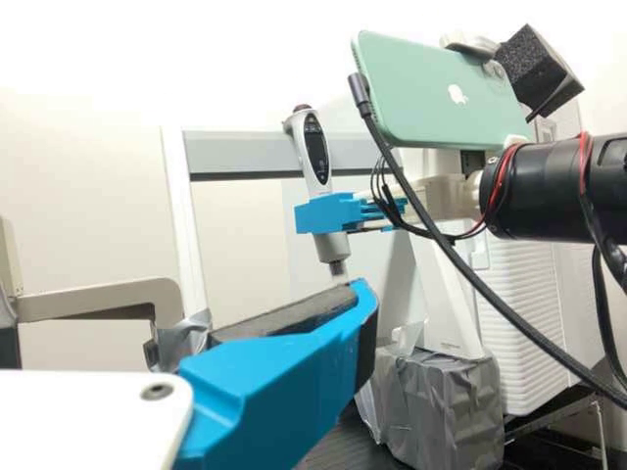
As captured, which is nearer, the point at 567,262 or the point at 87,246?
the point at 567,262

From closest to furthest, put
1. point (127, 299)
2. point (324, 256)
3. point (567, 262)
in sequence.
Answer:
point (127, 299)
point (324, 256)
point (567, 262)

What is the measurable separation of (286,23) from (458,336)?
2.763 ft

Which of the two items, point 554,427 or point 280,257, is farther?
point 280,257

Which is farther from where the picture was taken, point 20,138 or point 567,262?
point 20,138

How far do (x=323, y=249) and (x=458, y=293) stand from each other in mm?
170

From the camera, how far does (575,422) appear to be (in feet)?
2.36

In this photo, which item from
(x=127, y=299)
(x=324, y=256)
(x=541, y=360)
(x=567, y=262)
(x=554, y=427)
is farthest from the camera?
(x=554, y=427)

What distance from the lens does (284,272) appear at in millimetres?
939

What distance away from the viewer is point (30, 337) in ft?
2.47

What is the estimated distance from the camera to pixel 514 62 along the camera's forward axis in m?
0.49

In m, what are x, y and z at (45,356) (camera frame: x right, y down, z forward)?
(-0.471, 0.214, 0.759)

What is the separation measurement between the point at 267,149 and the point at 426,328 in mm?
281

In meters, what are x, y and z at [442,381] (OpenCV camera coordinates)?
(0.132, 0.150, 0.442)

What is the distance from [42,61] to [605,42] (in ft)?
3.25

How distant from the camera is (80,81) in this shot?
0.83 meters

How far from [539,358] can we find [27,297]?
0.54 metres

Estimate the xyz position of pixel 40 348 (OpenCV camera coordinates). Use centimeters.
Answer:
(-47.8, 19.7, 75.6)

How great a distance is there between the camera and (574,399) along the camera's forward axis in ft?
2.11

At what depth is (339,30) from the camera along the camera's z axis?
3.456 ft

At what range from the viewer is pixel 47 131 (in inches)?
31.34

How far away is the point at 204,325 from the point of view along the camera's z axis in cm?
36.7

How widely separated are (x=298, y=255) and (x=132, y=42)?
54.9 cm
